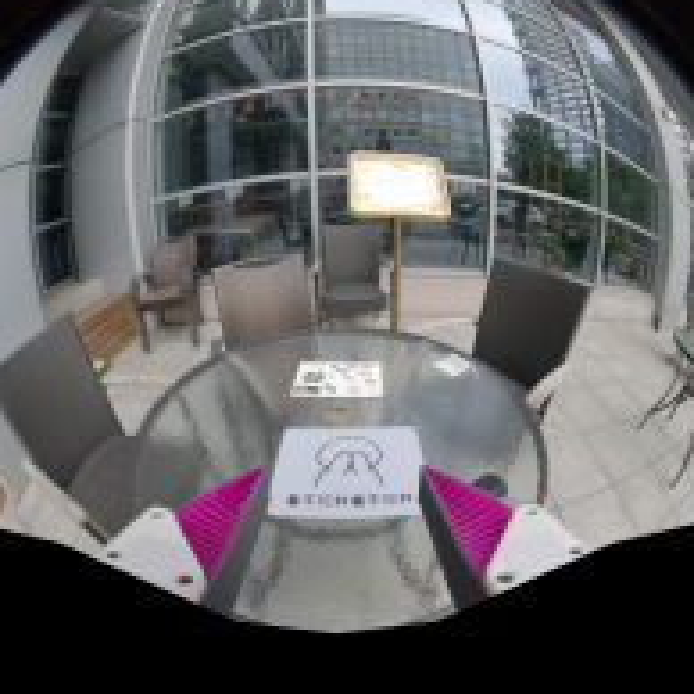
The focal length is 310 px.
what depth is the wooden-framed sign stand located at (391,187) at Estimated at 120.2 cm.
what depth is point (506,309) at Estimated at 130.9 cm.
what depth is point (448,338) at Estimated at 271.9 cm.
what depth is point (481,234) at Estimated at 307.8 cm.
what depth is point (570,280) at Estimated at 104.4 cm.
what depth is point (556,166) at Estimated at 252.0 cm.
